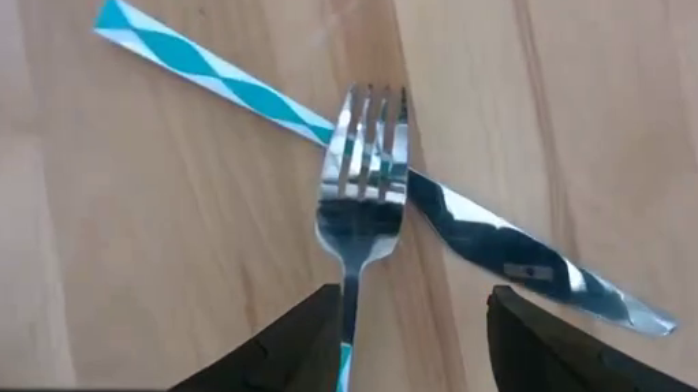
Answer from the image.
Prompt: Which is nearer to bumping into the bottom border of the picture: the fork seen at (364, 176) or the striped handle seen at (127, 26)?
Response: the fork

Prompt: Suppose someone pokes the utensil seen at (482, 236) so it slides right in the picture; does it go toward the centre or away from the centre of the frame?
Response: away from the centre

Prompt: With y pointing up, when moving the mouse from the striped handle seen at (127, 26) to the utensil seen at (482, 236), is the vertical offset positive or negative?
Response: negative

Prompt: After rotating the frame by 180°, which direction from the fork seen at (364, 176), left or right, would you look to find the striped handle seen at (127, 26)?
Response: right

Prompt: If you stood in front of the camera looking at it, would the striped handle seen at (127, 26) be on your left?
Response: no

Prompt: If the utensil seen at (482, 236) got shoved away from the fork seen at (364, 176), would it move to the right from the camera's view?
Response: yes

